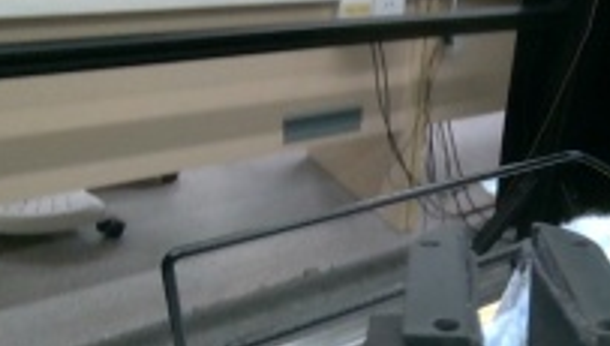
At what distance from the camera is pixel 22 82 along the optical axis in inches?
51.59

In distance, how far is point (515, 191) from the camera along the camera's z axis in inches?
61.00

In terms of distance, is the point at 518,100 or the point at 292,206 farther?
the point at 292,206

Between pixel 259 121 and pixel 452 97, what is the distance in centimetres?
53.5

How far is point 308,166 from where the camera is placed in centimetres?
225.9

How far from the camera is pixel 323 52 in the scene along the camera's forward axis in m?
1.549

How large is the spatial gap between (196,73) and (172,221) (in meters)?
0.612

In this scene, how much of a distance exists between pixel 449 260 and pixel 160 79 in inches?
53.81

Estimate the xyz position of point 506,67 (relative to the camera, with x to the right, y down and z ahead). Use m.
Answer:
(0.556, -0.293, 1.776)

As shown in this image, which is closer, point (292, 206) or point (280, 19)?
point (280, 19)

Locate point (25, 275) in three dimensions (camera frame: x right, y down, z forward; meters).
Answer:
(-0.659, 0.252, 1.700)

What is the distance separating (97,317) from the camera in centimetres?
155.1

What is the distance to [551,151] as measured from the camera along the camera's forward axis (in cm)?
146.9

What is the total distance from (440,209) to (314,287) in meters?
0.502

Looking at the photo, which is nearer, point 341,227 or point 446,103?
point 446,103

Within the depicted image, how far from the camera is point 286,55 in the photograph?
151.5 cm

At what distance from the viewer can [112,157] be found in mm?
1435

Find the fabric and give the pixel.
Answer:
[509, 335]
